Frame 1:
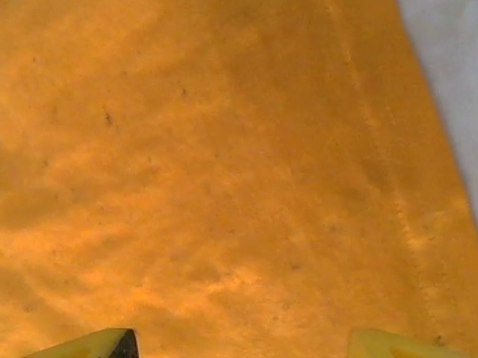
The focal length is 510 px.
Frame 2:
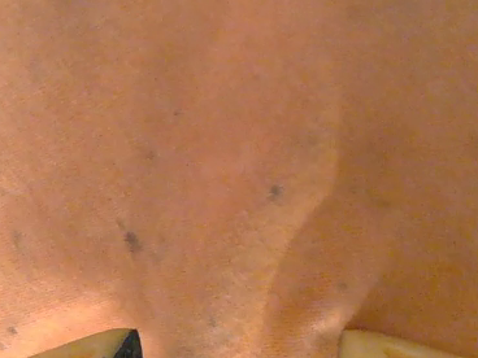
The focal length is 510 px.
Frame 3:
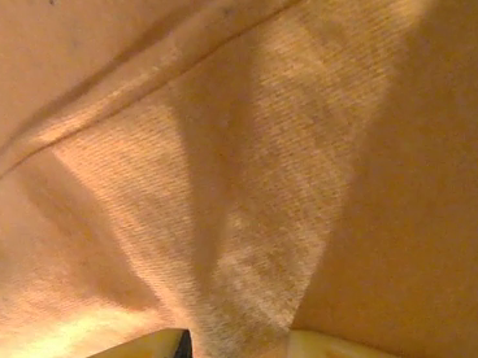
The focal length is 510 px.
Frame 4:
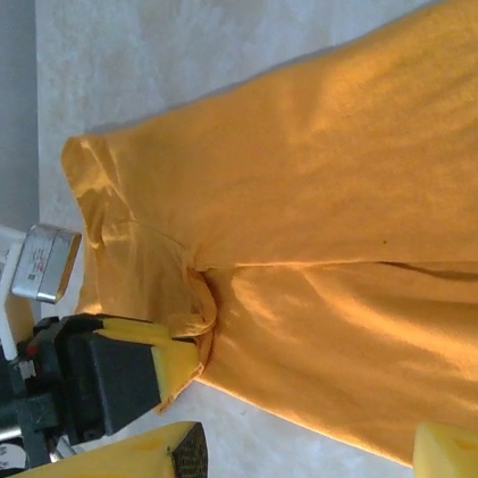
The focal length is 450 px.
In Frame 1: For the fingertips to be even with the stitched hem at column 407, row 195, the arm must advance 7.1cm.
